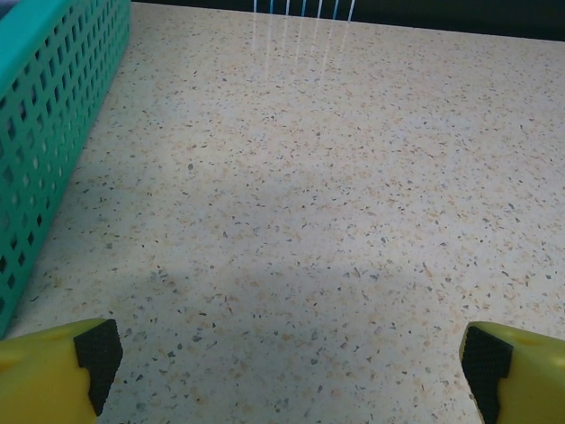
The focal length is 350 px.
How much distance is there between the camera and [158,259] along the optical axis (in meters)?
0.179

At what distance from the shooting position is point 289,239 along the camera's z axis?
0.195 meters

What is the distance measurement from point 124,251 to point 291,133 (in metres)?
0.139

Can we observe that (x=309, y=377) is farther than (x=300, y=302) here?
No

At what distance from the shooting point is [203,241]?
0.189 m

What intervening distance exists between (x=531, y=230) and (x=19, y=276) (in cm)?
28.1

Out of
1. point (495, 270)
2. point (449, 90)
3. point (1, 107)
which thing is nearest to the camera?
point (1, 107)

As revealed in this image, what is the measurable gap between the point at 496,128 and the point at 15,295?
339mm

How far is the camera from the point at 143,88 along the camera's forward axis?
271mm

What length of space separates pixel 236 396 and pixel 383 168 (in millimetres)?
168

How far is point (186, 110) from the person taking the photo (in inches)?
10.20

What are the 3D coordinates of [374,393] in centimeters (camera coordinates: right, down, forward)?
(3.9, 7.8, 14.9)

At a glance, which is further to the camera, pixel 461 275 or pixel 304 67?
pixel 304 67

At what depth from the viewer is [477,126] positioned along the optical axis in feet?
0.932

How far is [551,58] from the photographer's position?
1.252ft

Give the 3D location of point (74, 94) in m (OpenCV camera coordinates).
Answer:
(-0.115, -0.065, 0.191)

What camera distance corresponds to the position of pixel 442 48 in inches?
14.59
